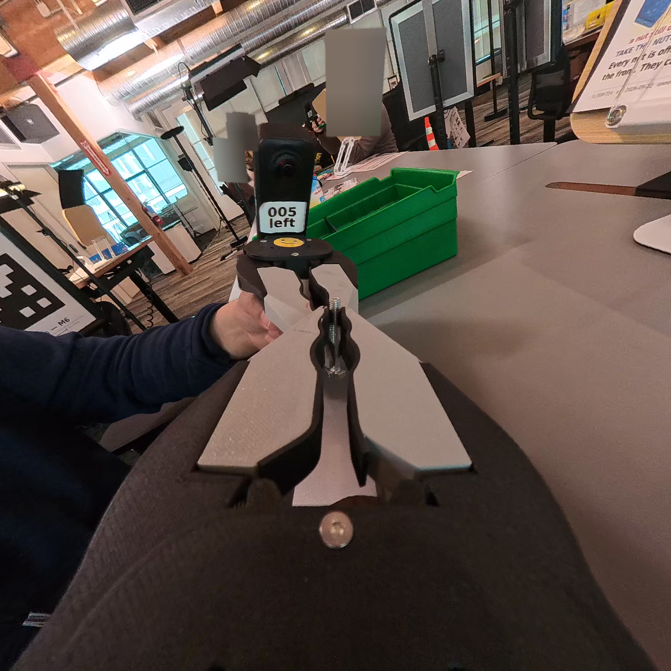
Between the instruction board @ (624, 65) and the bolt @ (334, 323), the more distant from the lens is the instruction board.
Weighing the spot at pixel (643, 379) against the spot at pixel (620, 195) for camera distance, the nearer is the spot at pixel (643, 379).
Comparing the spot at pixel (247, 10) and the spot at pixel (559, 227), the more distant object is the spot at pixel (247, 10).
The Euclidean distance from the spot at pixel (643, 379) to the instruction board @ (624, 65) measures 23.4 cm.
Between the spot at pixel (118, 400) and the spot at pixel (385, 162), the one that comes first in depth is the spot at pixel (118, 400).
